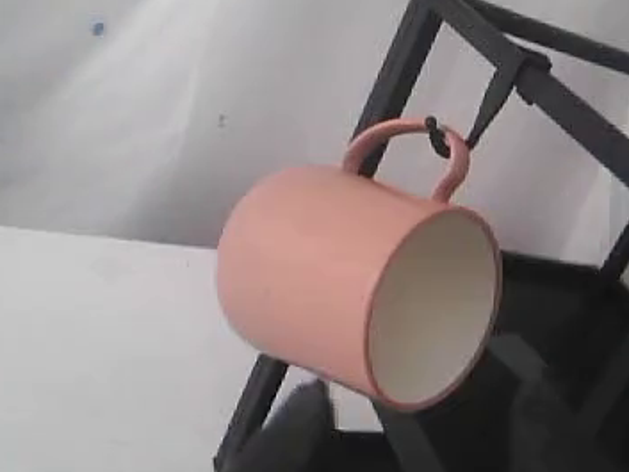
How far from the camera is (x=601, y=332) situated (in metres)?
0.50

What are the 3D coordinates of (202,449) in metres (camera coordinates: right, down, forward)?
(-0.069, 0.134, 0.570)

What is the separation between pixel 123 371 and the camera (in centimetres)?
61.2

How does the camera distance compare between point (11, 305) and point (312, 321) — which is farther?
point (11, 305)

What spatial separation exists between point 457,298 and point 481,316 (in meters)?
0.01

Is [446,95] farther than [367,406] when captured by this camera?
Yes

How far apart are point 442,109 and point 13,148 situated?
15.82 inches

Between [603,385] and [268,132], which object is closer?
[603,385]

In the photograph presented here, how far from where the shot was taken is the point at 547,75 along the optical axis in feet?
1.06

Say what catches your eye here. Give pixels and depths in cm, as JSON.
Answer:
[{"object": "hook", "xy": [437, 130], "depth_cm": 34.5}]

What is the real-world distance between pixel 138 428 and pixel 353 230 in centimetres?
30.0

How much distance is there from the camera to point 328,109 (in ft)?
2.73

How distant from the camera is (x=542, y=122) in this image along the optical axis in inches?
36.64

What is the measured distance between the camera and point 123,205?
83.8 cm

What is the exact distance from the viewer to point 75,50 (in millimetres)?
753

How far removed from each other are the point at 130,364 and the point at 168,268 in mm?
138

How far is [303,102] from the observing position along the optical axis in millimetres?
822

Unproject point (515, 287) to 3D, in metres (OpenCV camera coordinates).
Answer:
(0.120, 0.031, 0.516)
